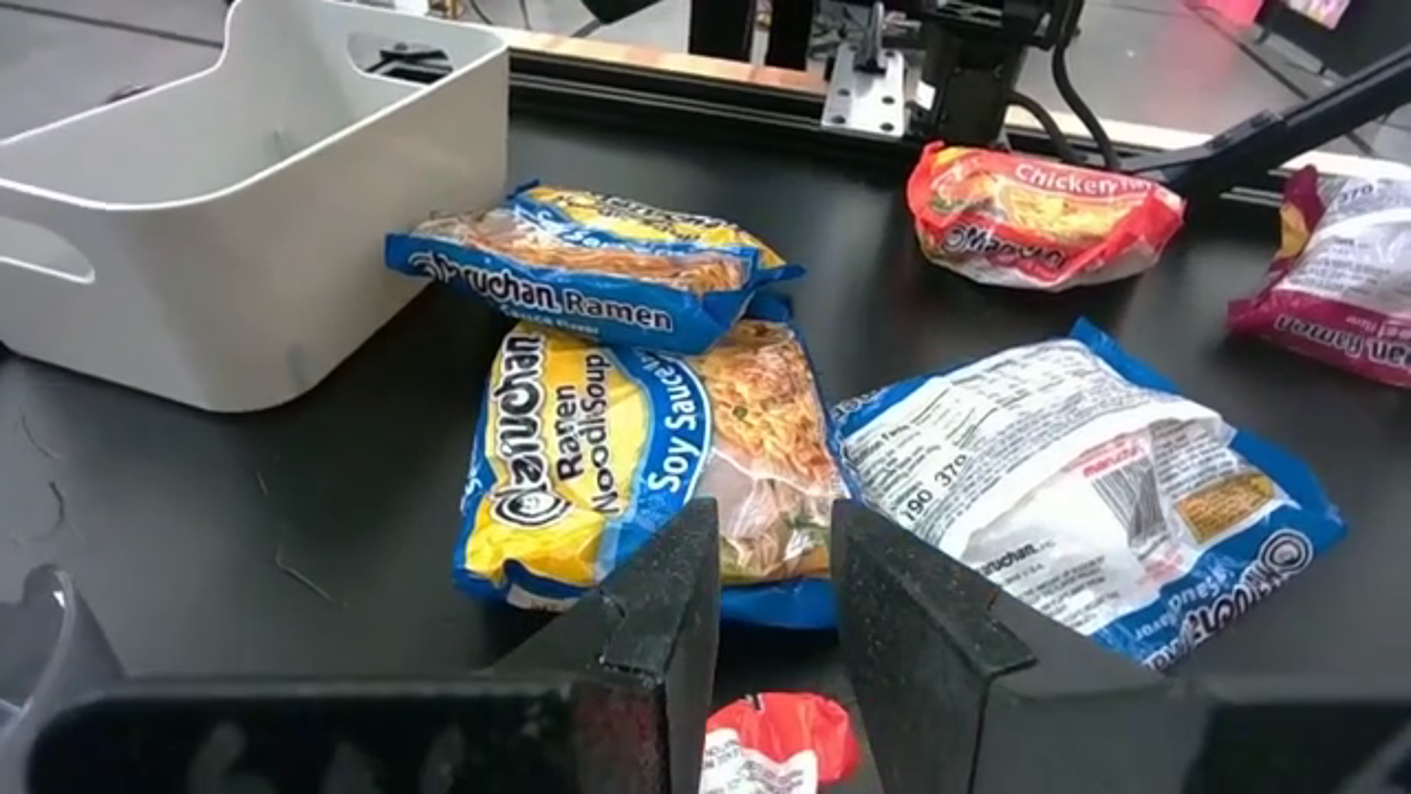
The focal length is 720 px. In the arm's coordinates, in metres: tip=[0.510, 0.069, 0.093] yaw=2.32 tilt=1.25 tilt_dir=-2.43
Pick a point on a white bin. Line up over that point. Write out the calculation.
White bin: pixel (203, 201)
Where the gripper would land: (737, 721)
Gap right in the image ~ -0.145 m
Gap up in the image ~ 0.107 m
Image right, in the arm's axes = (cos(yaw), sin(yaw)) = (cos(2.32), sin(2.32)) = (-0.681, 0.732)
Image up, in the arm's axes = (-sin(yaw), cos(yaw)) = (-0.732, -0.681)
Move = gap right * image right + gap up * image up = -0.145 * (-0.681, 0.732) + 0.107 * (-0.732, -0.681) = (0.020, -0.179) m
Target = tip + move = (0.510, 0.069) + (0.020, -0.179) = (0.530, -0.110) m
Distance to move = sqrt(0.020**2 + (-0.179)**2) = 0.180 m
Already lined up (within 0.02 m)? 0.180 >= 0.02, so no
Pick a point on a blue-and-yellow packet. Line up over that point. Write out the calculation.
Blue-and-yellow packet: pixel (600, 265)
Where the gripper would land: (737, 721)
Gap right in the image ~ -0.045 m
Gap up in the image ~ 0.146 m
Image right, in the arm's axes = (cos(yaw), sin(yaw)) = (cos(2.32), sin(2.32)) = (-0.681, 0.732)
Image up, in the arm's axes = (-sin(yaw), cos(yaw)) = (-0.732, -0.681)
Move = gap right * image right + gap up * image up = -0.045 * (-0.681, 0.732) + 0.146 * (-0.732, -0.681) = (-0.076, -0.132) m
Target = tip + move = (0.510, 0.069) + (-0.076, -0.132) = (0.434, -0.063) m
Distance to move = sqrt((-0.076)**2 + (-0.132)**2) = 0.152 m
Already lined up (within 0.02 m)? 0.152 >= 0.02, so no
